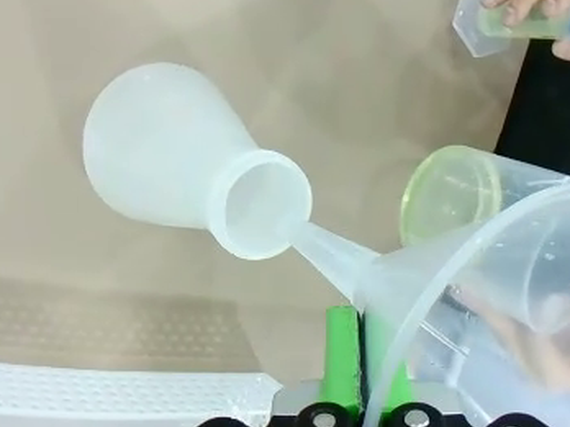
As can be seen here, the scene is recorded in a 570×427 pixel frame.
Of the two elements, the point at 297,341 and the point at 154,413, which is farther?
the point at 297,341

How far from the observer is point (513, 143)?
56.9 cm

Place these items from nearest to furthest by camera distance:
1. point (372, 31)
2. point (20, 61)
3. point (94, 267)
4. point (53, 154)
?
point (20, 61) → point (53, 154) → point (94, 267) → point (372, 31)

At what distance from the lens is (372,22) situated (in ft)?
1.478

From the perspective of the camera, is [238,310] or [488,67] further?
[488,67]

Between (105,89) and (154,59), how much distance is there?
38mm

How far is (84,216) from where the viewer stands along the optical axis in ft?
1.262

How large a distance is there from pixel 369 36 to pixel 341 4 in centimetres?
3.7

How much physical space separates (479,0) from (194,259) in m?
0.332

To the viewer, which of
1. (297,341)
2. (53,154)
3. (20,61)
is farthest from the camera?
(297,341)

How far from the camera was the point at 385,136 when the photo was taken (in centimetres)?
48.7

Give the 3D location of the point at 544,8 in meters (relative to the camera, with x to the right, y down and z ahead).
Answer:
(0.197, -0.158, 0.409)

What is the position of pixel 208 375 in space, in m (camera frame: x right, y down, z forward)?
(-0.062, 0.129, 0.463)

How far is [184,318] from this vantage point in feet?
1.447

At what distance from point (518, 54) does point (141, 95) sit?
37.7 cm

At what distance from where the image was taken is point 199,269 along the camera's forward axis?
0.437 metres

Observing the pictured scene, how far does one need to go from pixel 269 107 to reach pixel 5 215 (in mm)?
200

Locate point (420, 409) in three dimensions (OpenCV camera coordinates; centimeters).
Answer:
(2.5, 3.7, 10.6)

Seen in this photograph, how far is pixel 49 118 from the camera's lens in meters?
0.357

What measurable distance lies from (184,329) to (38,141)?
178mm

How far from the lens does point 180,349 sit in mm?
446

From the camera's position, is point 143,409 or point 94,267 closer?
point 143,409

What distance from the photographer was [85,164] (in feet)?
1.216
